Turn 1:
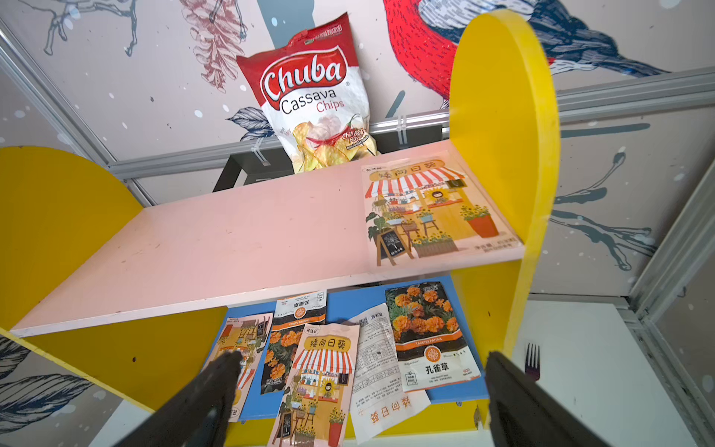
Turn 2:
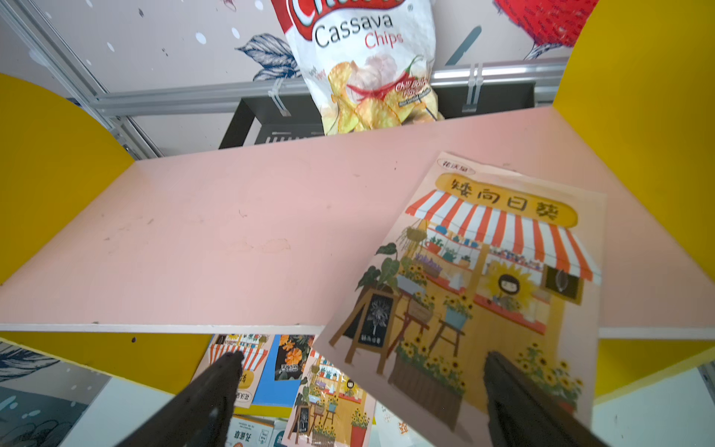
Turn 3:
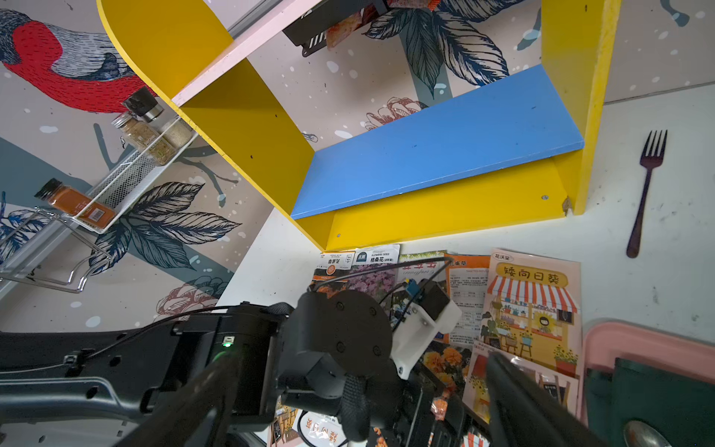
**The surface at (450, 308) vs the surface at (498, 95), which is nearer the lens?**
surface at (450, 308)

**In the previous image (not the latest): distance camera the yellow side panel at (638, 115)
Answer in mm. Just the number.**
156

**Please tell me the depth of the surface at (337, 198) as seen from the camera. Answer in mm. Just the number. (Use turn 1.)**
292

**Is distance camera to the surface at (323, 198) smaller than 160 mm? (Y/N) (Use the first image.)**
N

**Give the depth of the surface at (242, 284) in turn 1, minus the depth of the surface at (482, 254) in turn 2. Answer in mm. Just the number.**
74

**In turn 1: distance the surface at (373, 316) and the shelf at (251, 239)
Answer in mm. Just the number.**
282

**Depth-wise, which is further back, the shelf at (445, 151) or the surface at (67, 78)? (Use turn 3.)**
surface at (67, 78)

